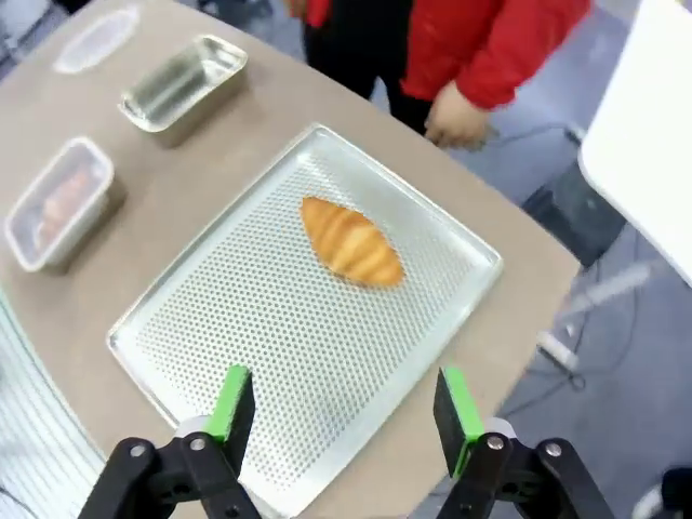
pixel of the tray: (x=270, y=345)
